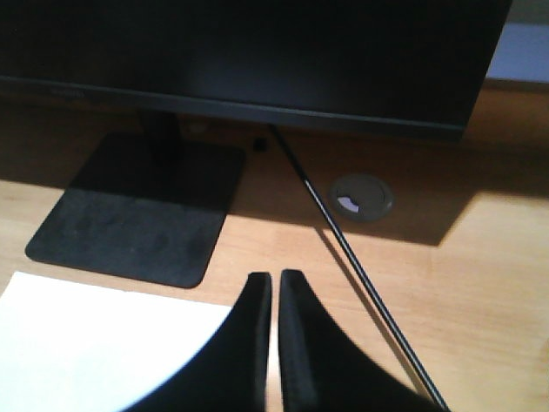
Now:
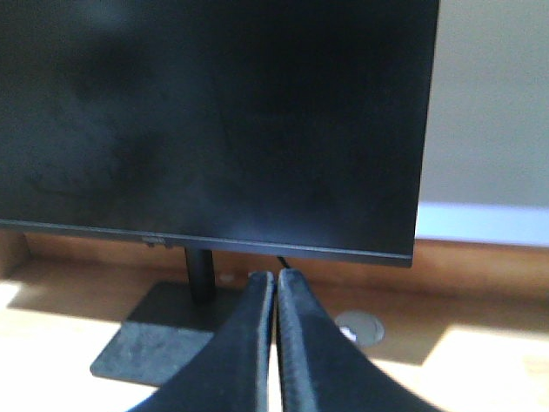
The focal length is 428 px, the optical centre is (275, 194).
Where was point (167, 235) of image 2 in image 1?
[88, 87]
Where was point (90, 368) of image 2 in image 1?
[26, 251]
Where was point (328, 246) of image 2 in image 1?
[335, 111]
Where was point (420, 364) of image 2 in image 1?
[437, 245]
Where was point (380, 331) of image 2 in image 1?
[389, 200]
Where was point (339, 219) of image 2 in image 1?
[357, 69]
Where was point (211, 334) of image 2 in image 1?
[180, 206]
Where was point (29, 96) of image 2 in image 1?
out of view
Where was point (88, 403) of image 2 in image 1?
[25, 299]
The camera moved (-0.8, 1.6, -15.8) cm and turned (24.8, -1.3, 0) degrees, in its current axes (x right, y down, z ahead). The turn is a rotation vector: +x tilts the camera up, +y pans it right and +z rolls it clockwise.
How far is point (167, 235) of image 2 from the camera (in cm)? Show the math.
Same point in image 1: (88, 87)
Lens distortion: small
With the camera's turn undone = (88, 87) rotated by (-24.8, 1.3, 0) degrees = (102, 275)
Disparity in x = 102 − 167 = -65 px
Pixels from centre = 102 − 275 = -173 px
Depth = (focal length × move right − pixels from centre × move ahead) / disparity = (428 × (-0.8) − (-173) × (-15.8)) / (-65) = (-342.4 − 2733.4) / (-65) = -3075.8 / (-65) = 47.3 cm
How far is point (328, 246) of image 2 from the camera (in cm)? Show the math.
Same point in image 1: (335, 111)
Lens distortion: small
With the camera's turn undone = (335, 111) rotated by (-24.8, 1.3, 0) degrees = (346, 299)
Disparity in y = 299 − 246 = 53 px
Pixels from centre = 299 − 194 = 105 px
Depth = (focal length × move down − pixels from centre × move ahead) / disparity = (428 × 1.6 − 105 × (-15.8)) / 53 = (684.8 − (-1659)) / 53 = 2343.8 / 53 = 44.2 cm
